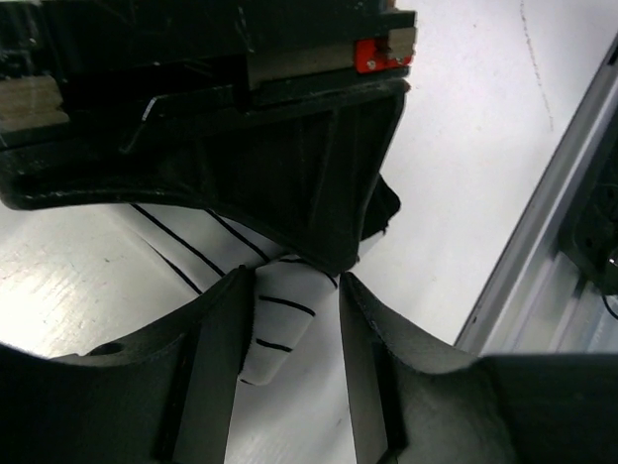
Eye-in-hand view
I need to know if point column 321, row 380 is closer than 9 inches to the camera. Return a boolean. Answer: true
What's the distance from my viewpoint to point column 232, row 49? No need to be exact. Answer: approx. 3 inches
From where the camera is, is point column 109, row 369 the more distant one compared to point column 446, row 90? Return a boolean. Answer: false
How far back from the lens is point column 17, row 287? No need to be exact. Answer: approx. 5 inches
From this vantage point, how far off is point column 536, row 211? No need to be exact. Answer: approx. 9 inches
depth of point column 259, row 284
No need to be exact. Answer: approx. 6 inches
